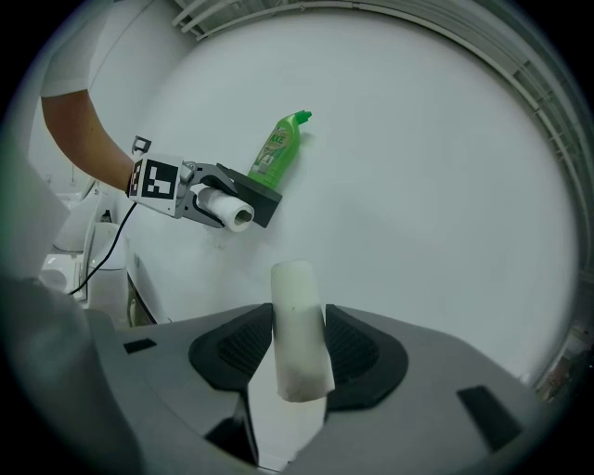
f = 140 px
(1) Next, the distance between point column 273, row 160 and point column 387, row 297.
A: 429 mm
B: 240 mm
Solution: A
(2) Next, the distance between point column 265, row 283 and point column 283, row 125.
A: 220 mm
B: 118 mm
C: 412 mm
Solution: C
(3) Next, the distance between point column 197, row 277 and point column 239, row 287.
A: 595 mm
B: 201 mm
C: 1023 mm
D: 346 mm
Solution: B
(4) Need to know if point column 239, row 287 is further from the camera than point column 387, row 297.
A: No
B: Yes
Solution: B
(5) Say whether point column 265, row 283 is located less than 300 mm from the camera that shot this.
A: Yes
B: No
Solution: B
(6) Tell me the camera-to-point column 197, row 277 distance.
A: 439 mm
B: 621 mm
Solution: A
